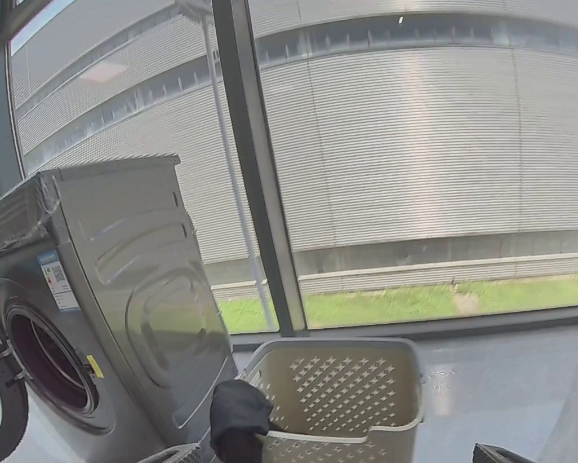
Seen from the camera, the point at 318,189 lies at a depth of 108.1 cm.
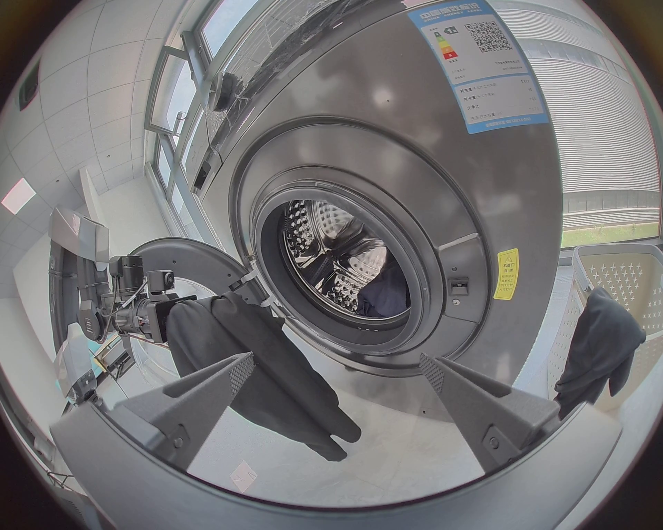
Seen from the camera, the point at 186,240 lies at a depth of 31.9 cm.
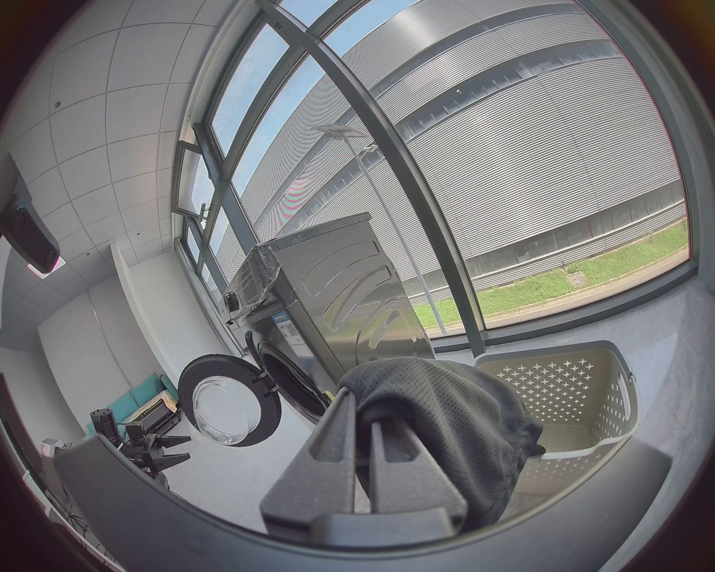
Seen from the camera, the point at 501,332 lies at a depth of 84.0 cm.
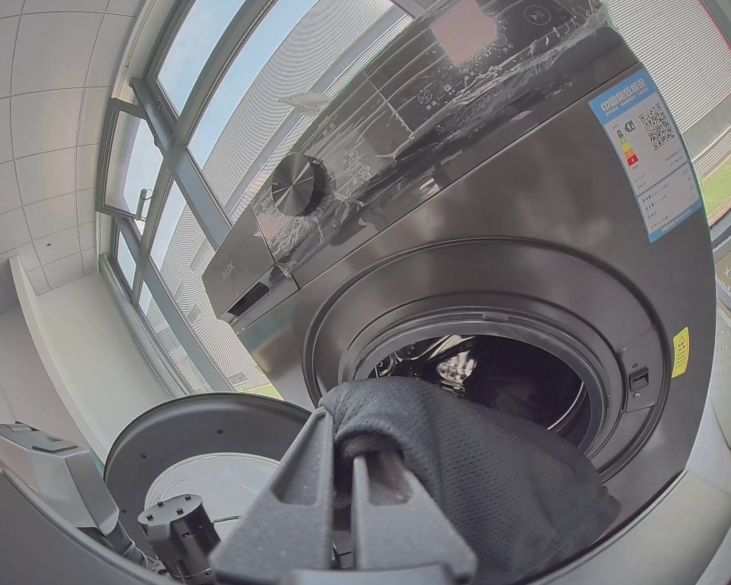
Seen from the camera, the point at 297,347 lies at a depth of 32.8 cm.
